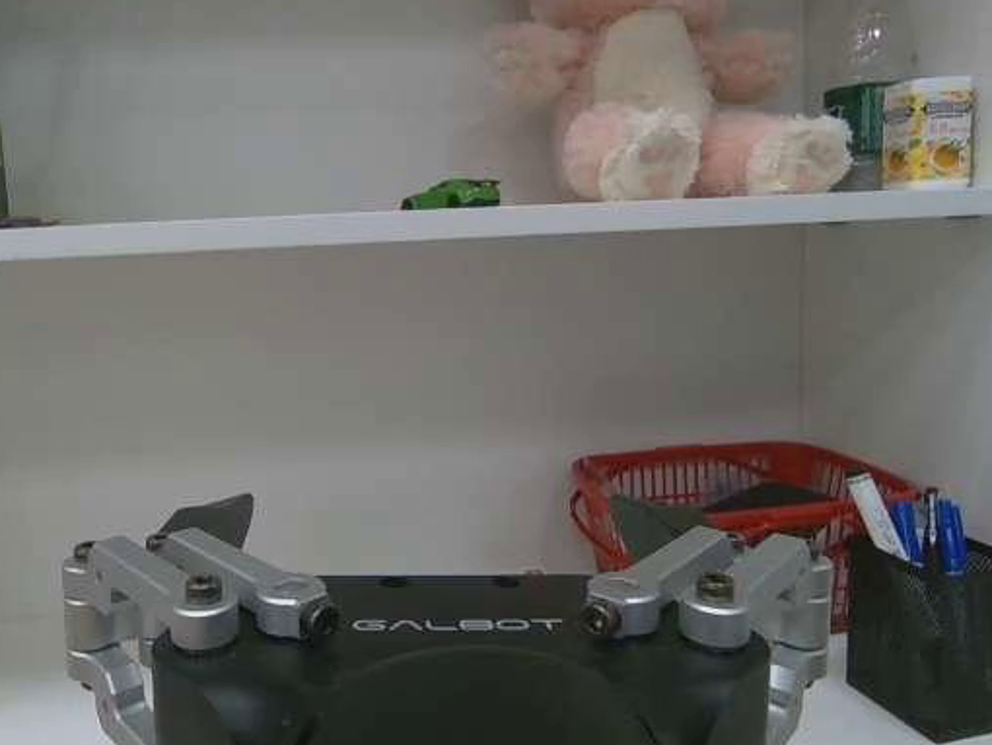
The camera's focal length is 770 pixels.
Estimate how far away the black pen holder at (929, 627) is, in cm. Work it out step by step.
True size: about 12.3 cm
Opposite edges: (929, 547), (929, 738)
Size in pixels = 738 - 547 = 191 px
Distance = focal length * true size / size in pixels = 770 * 12.3 / 191 = 49.6 cm
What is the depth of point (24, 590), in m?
0.70
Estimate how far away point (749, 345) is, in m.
0.76
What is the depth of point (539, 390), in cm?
73.7
